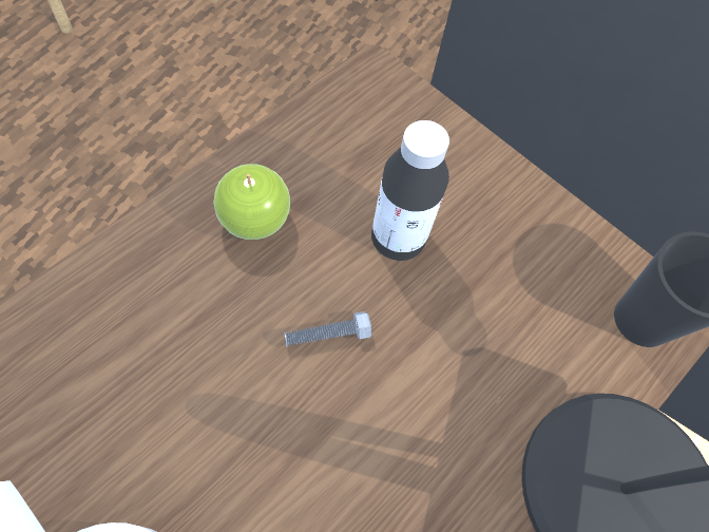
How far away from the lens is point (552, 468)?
42.8cm

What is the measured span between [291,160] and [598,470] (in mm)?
345

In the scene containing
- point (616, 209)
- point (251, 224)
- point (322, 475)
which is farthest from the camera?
point (616, 209)

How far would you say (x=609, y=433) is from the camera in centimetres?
44.1

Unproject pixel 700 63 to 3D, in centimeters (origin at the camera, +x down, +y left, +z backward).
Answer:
(-18.3, -31.2, -56.7)

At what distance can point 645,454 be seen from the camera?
437mm

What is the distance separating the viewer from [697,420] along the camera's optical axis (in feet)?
3.308

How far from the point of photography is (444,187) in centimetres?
43.2

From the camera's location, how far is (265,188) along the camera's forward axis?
1.533 feet

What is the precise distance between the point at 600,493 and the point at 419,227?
8.73 inches

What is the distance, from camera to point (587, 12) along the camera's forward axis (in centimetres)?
59.2

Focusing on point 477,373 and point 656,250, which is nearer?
point 477,373

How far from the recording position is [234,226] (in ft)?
1.549

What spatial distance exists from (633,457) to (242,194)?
338mm

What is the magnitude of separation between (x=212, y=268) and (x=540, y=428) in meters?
0.278

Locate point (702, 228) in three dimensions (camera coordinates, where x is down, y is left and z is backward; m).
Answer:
(-0.043, -0.392, -0.708)

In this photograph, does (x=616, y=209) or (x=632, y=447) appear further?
(x=616, y=209)
